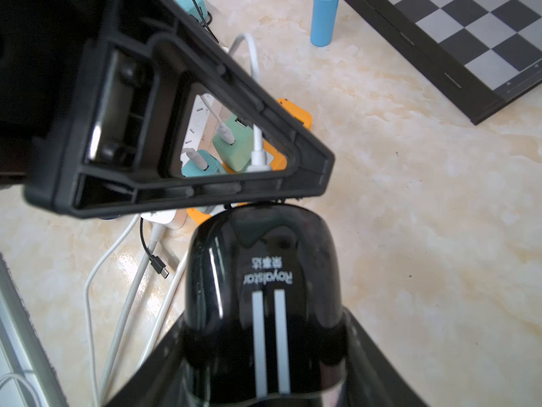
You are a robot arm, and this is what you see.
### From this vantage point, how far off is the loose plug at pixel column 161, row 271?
approximately 223 mm

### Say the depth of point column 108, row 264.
approximately 248 mm

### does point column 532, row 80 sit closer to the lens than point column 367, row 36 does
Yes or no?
yes

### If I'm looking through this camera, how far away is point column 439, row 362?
approximately 206 mm

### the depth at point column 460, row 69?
approximately 247 mm

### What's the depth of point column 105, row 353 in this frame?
approximately 225 mm

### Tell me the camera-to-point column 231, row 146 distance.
approximately 191 mm

